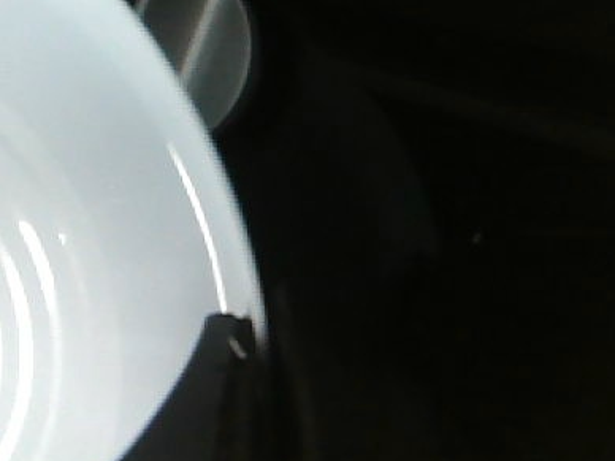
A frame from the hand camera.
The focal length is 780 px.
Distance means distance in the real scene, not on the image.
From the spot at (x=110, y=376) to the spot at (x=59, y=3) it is 6.5 centimetres.
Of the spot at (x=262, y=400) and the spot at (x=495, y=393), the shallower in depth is the spot at (x=262, y=400).
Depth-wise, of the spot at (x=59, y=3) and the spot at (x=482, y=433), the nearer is the spot at (x=59, y=3).
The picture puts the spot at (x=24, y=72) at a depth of 13.4 centimetres.
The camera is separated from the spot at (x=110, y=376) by 13.7 centimetres.
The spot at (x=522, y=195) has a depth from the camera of 15.4 centimetres.
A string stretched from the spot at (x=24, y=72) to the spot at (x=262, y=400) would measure 7.6 centimetres.
